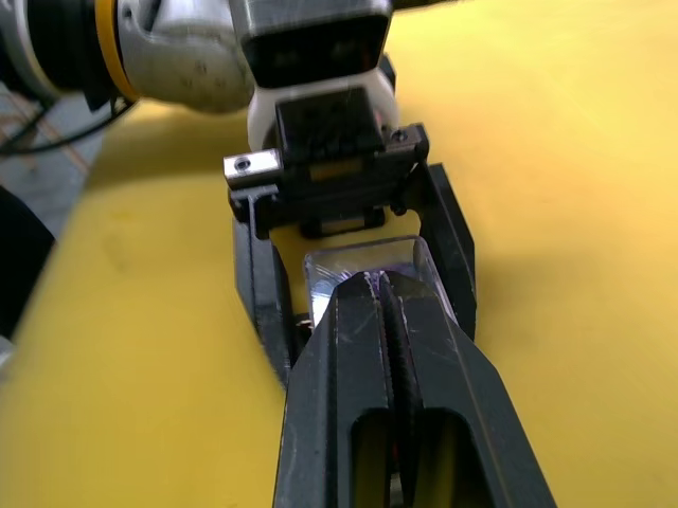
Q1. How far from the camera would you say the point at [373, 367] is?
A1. Around 62 mm.

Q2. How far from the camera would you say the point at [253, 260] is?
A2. Around 140 mm.

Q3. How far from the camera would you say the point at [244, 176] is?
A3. Around 139 mm.

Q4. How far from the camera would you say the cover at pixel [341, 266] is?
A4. Around 142 mm.

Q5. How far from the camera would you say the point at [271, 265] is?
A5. Around 140 mm.

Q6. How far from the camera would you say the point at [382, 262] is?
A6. Around 143 mm.

